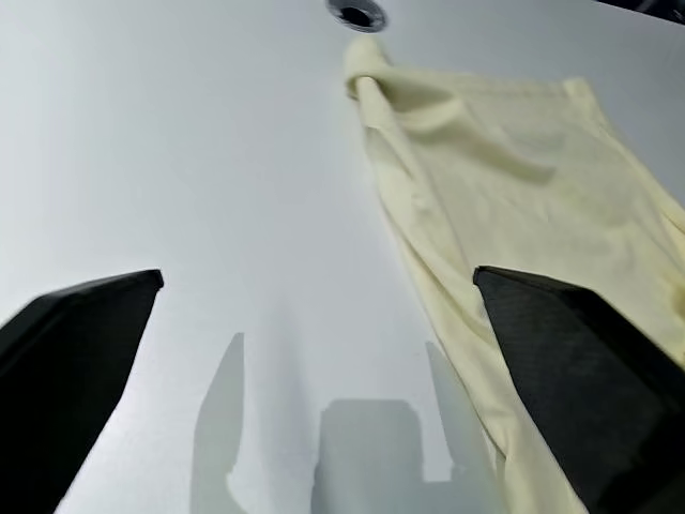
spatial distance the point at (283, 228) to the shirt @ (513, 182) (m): 0.186
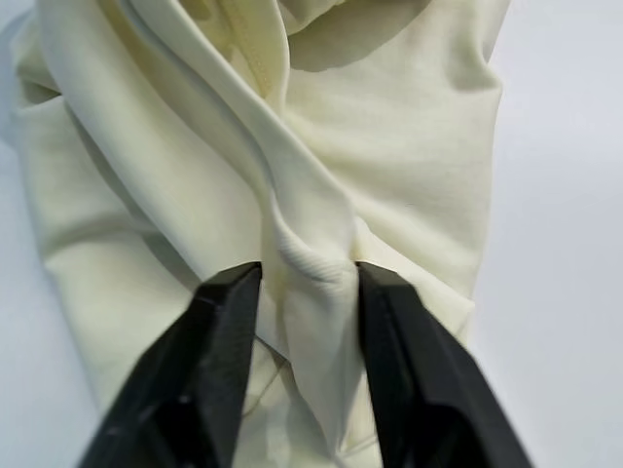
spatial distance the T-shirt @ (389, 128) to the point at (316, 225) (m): 0.077
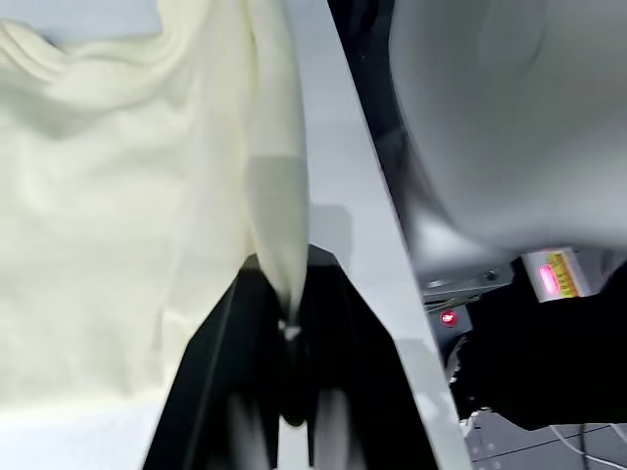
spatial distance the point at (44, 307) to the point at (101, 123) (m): 0.118
